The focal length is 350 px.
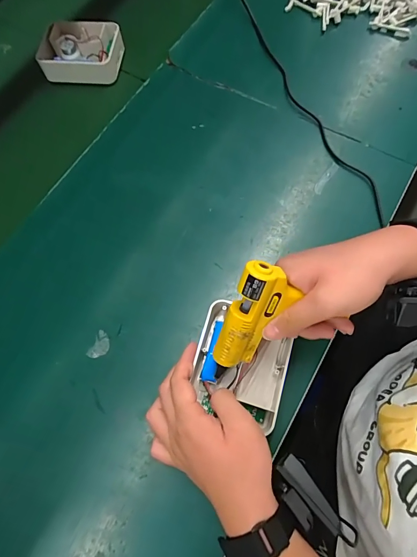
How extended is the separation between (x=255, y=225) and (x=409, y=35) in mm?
449

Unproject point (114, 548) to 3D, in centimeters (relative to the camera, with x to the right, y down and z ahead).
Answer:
(-9.7, 27.9, 35.7)

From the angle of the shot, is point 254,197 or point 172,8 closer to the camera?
point 254,197

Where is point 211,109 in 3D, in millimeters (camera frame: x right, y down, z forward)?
(6, -270, 551)

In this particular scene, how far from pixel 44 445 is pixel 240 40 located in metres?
0.690

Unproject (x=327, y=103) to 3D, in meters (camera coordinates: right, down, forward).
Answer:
(0.186, -0.273, 0.538)

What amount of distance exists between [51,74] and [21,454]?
1.906 ft

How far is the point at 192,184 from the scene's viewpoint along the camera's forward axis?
498 millimetres

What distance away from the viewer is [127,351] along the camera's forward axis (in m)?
0.449

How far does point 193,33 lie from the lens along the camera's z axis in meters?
0.591

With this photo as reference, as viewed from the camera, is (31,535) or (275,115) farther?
(275,115)

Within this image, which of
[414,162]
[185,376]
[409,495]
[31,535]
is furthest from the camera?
[414,162]

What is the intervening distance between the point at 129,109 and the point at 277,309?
1.386ft

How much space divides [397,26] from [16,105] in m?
0.729

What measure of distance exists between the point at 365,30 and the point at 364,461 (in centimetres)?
66.9

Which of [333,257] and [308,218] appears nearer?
[333,257]

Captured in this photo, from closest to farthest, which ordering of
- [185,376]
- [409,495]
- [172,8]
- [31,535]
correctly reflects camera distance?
[409,495]
[185,376]
[31,535]
[172,8]

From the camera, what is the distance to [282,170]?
509 mm

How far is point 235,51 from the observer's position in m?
0.592

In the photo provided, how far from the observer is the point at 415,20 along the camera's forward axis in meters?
0.589

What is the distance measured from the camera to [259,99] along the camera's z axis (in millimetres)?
553

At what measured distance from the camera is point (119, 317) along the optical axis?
18.34 inches

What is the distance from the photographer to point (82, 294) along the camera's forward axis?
0.481 meters
